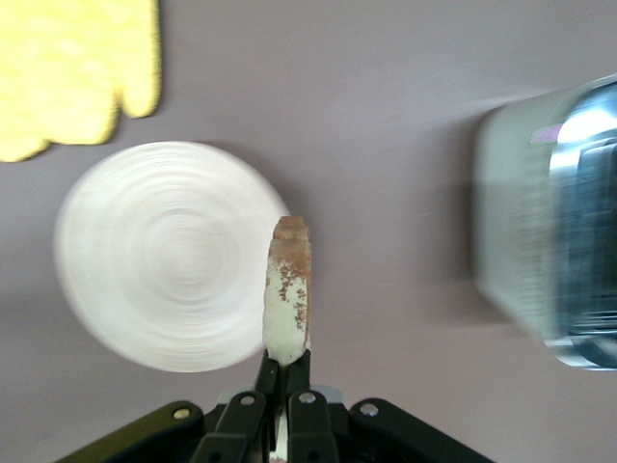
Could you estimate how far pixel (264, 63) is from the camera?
45.2 cm.
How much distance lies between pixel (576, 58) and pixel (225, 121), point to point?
42.5 cm.
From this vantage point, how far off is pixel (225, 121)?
46.9 cm.
